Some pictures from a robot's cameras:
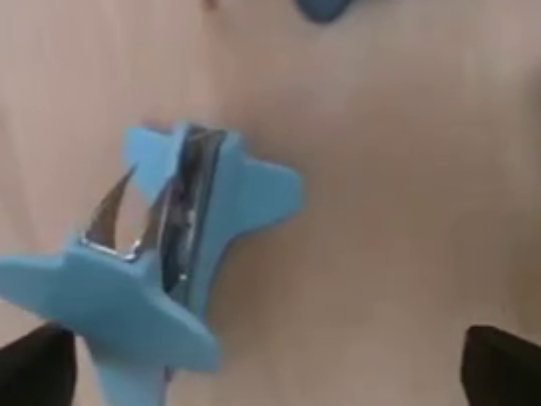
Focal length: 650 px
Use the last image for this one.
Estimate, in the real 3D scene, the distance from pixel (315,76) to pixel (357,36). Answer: ~1.0 centimeters
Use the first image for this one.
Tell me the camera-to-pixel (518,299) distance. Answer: ~12.2 centimeters
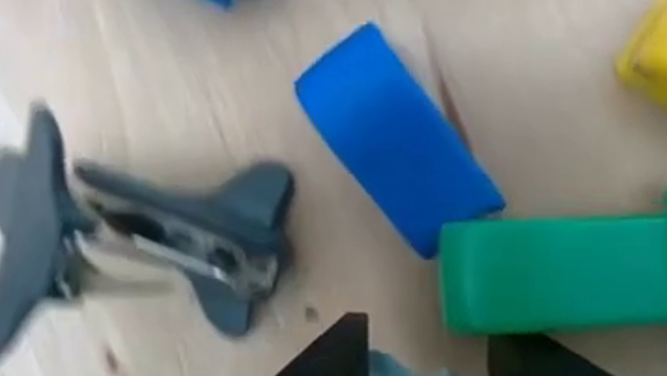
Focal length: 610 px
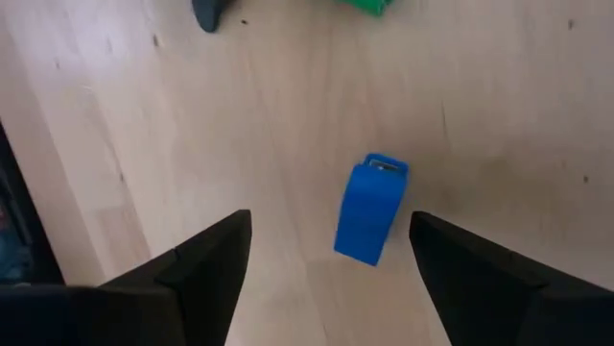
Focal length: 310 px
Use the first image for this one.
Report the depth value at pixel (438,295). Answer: ~12.4 centimeters
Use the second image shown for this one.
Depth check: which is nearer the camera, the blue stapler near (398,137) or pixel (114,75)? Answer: The blue stapler near (398,137)
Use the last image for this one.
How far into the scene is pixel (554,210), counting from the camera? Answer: ~10.3 centimeters
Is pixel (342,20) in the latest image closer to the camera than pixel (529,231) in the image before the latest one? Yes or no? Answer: No
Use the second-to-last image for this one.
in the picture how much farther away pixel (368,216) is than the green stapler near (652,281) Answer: ~3.0 centimeters
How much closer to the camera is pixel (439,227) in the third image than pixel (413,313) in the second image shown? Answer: 2.6 centimeters
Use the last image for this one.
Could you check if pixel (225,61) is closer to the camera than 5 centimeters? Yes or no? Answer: No
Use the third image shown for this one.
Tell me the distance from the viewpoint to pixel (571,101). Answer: ~9.5 centimeters
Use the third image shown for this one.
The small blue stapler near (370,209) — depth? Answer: ~10.5 centimeters
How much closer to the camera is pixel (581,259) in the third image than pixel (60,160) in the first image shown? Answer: 3.2 centimeters
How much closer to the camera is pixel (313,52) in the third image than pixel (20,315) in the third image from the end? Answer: 2.3 centimeters
